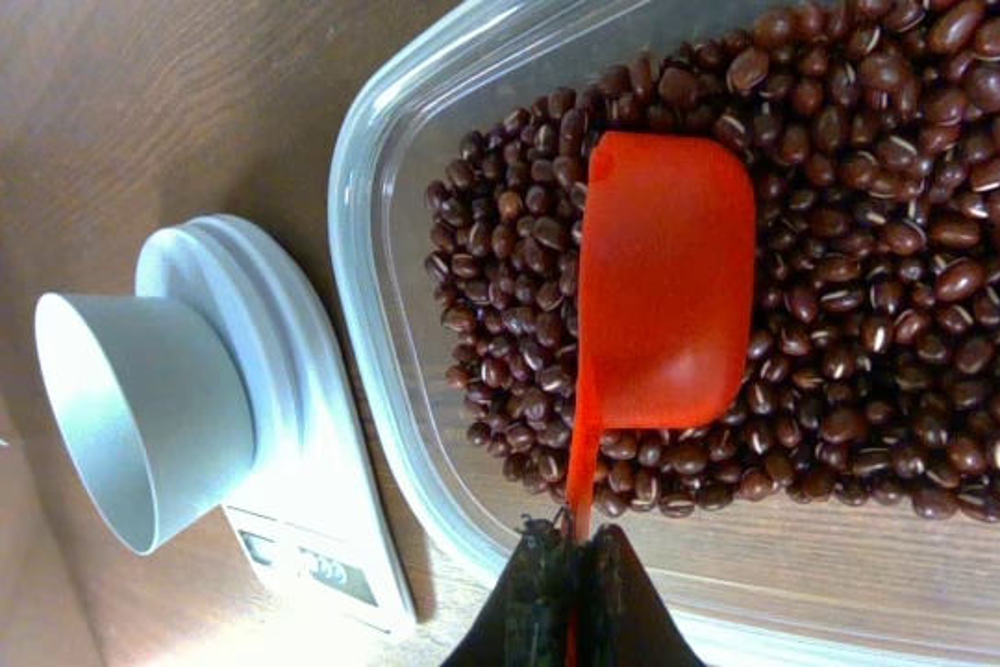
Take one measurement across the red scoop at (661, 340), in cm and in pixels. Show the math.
Real size ≈ 2.8 cm
Edges: (579, 336), (746, 345)
Size in the image = √((746 − 579)² + (345 − 336)²) = 167 px
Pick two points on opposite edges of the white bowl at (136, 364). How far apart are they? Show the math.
Real size ≈ 10.1 cm
Edges: (108, 296), (195, 519)
Size in the image = √((195 − 108)² + (519 − 296)²) = 239 px
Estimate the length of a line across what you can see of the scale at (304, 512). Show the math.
Real size ≈ 21.4 cm
Edges: (197, 219), (359, 619)
Size in the image = √((359 − 197)² + (619 − 219)²) = 432 px
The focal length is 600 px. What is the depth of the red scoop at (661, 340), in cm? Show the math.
Depth = focal length × real size ÷ size in the image = 600 × 2.8 ÷ 167 = 10.1 cm
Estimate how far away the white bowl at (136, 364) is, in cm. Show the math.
Depth = focal length × real size ÷ size in the image = 600 × 10.1 ÷ 239 = 25.4 cm
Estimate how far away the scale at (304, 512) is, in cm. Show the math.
Depth = focal length × real size ÷ size in the image = 600 × 21.4 ÷ 432 = 29.7 cm
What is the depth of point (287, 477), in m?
0.286
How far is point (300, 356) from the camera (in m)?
0.263
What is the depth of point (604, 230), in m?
0.099
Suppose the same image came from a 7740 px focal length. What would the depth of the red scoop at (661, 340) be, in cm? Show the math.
Depth = focal length × real size ÷ size in the image = 7740 × 2.8 ÷ 167 = 129.8 cm
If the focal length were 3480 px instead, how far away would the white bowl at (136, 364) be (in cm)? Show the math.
Depth = focal length × real size ÷ size in the image = 3480 × 10.1 ÷ 239 = 147.1 cm
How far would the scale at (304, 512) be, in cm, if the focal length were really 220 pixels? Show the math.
Depth = focal length × real size ÷ size in the image = 220 × 21.4 ÷ 432 = 10.9 cm
